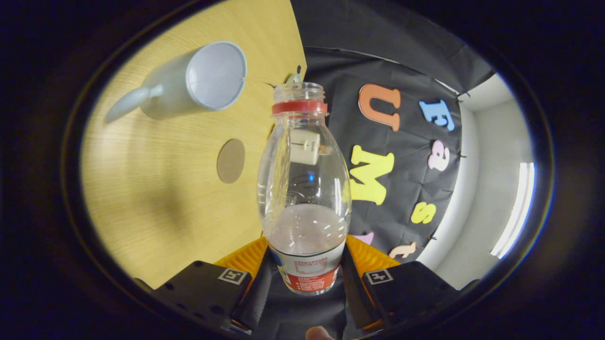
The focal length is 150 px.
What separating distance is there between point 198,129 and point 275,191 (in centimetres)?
22.4

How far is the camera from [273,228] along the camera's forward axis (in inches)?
3.62

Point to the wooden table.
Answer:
[156, 188]

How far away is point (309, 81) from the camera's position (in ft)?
2.558

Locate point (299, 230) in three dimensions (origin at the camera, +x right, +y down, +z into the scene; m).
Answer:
(-0.004, 0.038, 0.089)

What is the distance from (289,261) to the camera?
0.095 metres

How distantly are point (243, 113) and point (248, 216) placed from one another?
0.354 metres

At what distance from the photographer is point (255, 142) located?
0.429 m

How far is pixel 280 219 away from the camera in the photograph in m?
0.090

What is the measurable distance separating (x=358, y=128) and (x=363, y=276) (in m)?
0.892

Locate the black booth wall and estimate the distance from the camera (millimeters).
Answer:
(402, 156), 872 millimeters

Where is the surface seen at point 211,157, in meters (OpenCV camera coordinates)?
(-0.184, -0.041, 0.257)

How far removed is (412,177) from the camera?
90.0 cm

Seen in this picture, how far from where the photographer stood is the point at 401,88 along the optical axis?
0.795 meters

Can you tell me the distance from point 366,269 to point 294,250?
5.1cm

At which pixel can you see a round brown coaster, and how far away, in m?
(230, 160), 0.327 m

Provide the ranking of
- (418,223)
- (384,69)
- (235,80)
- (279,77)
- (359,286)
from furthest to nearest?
(418,223) > (384,69) > (279,77) > (235,80) > (359,286)

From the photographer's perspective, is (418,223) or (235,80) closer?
(235,80)

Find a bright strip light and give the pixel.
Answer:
(518,208)

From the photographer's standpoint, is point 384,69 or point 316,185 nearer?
point 316,185

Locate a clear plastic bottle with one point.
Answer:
[305, 188]

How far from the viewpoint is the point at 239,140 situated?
34.6cm

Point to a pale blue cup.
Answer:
(193, 82)
